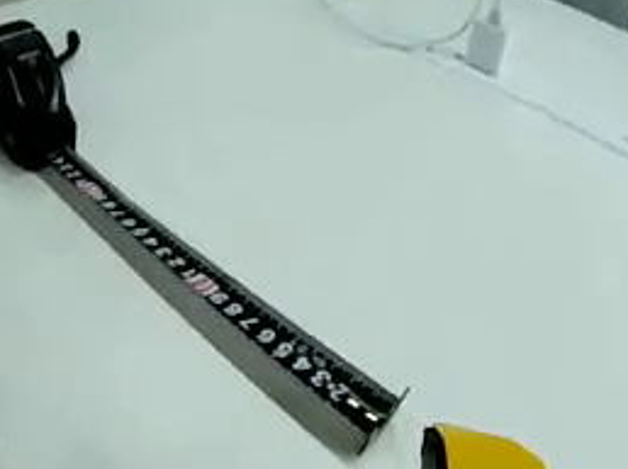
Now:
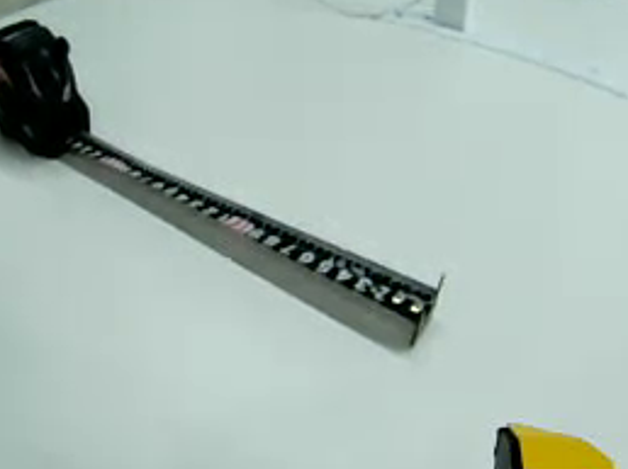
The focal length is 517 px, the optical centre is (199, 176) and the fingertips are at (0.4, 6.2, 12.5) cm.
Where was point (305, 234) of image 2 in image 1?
[270, 308]
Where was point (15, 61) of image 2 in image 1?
[2, 67]
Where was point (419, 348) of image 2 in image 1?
[368, 461]
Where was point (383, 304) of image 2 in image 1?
[336, 406]
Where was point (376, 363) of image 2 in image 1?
[321, 467]
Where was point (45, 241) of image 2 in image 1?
[4, 266]
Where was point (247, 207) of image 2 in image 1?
[215, 265]
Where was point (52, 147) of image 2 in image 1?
[32, 159]
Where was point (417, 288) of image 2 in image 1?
[378, 393]
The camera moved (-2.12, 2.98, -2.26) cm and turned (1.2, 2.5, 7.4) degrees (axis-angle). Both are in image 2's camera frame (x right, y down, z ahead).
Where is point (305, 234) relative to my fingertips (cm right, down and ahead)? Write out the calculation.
Same point in image 1: (270, 308)
Lens distortion: small
Corrected for the turn = (270, 308) rotated by (-1.2, -2.5, -7.4) degrees = (265, 310)
Shift in y = 310 - 234 = 76 px
Pixels from centre = 310 - 176 = 134 px
Depth = (focal length * move down - pixels from centre * move ahead) / shift = (517 * 2.98 - 134 * (-2.26)) / 76 = (1540.66 - (-302.84)) / 76 = 1843.5 / 76 = 24.3 cm
Right of the camera ~ 5.1 cm
Down from the camera ~ 2.8 cm
Offset = (right, down, depth) - fingertips = (5.1, 2.8, 24.3) - (0.4, 6.2, 12.5) = (4.7, -3.4, 11.8) cm
Between the fingers? no
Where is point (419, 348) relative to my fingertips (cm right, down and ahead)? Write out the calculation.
Same point in image 1: (368, 461)
Lens distortion: too large to triangulate
Depth ~ 19.0 cm
Right of the camera ~ 9.0 cm
Down from the camera ~ 7.1 cm
Offset = (right, down, depth) - fingertips = (9.0, 7.1, 19.0) - (0.4, 6.2, 12.5) = (8.6, 0.9, 6.5) cm
Between the fingers? no
